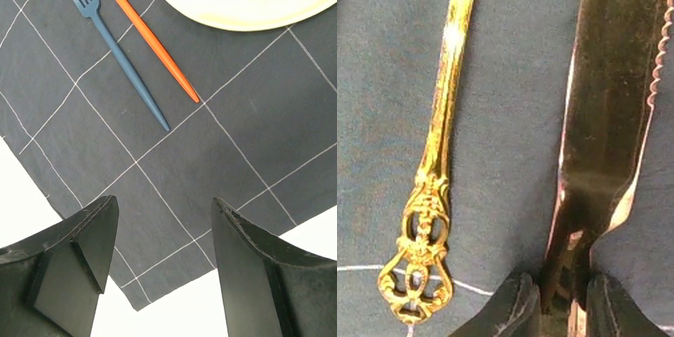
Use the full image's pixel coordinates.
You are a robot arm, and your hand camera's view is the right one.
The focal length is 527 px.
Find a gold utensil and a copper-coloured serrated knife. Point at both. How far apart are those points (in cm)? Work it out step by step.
Gold utensil: pixel (446, 128), depth ≈ 12.3 cm
Copper-coloured serrated knife: pixel (618, 76), depth ≈ 11.4 cm
Offset in the image plane ≈ 4.1 cm
Depth offset = 12.3 − 11.4 = 0.9 cm
Total distance = √(offset in the image plane² + depth offset²) = √(4.1² + 0.9²) = 4.2 cm
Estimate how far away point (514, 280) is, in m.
0.131
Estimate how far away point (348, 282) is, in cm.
15.0
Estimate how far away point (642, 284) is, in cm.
15.1
